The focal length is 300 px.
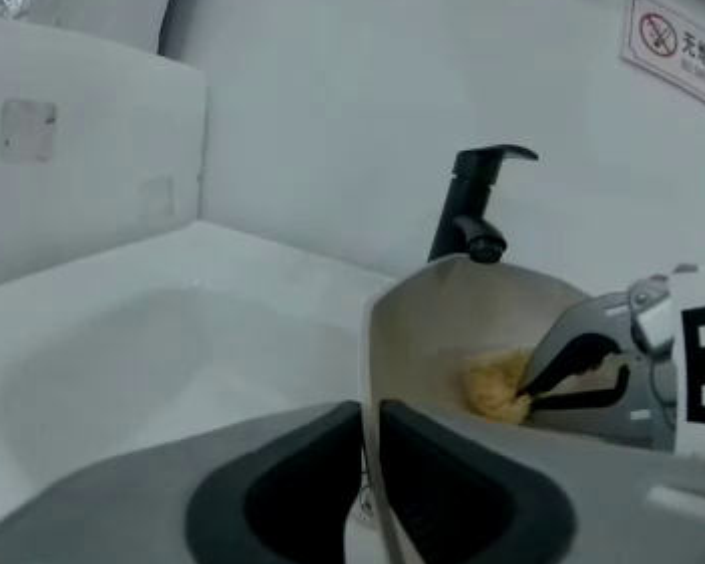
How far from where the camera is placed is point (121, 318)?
22.2 centimetres

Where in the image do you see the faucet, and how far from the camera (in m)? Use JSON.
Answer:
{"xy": [475, 201], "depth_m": 0.257}

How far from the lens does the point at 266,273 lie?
13.55 inches

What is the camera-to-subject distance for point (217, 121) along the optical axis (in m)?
0.401

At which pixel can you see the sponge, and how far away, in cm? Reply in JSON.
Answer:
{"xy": [497, 388], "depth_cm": 21.5}

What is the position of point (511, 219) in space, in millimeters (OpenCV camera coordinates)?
(200, -77, 348)

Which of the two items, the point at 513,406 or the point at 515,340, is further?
the point at 515,340

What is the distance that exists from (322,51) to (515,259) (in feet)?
1.235

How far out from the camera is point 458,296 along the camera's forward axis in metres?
0.240

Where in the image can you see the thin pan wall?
[368,368]

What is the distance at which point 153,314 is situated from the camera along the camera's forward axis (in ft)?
0.799

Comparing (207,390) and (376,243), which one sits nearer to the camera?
(207,390)

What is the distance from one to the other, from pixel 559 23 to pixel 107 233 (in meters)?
0.617

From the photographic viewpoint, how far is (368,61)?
0.327 meters

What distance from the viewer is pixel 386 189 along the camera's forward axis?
0.375 metres

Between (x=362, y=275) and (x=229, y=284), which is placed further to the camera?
(x=362, y=275)

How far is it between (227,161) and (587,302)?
1.524 ft

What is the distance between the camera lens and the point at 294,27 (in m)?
0.331

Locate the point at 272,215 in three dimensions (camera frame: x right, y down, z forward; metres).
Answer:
(-0.117, -0.095, 0.427)

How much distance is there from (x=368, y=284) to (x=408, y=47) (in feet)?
0.998
